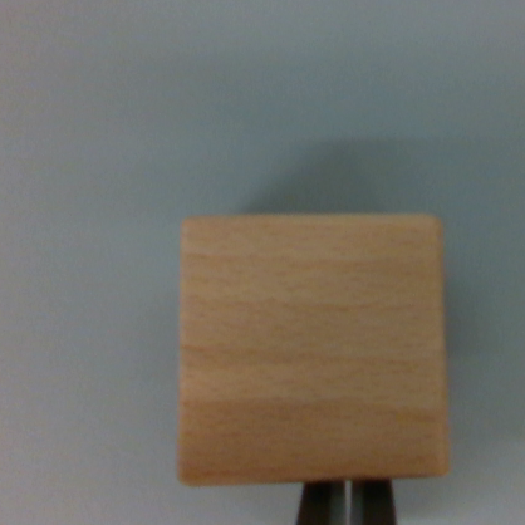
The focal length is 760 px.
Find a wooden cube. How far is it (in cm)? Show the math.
Position in the image: (313, 349)
Edges: (313, 215), (313, 479)
Size in pixels = 479 − 215 = 264 px
Real size ≈ 3.9 cm
Depth = focal length × real size ÷ size in pixels = 760 × 3.9 ÷ 264 = 11.2 cm
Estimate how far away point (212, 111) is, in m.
0.167
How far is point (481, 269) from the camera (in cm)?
17.2
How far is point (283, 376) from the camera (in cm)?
11.3
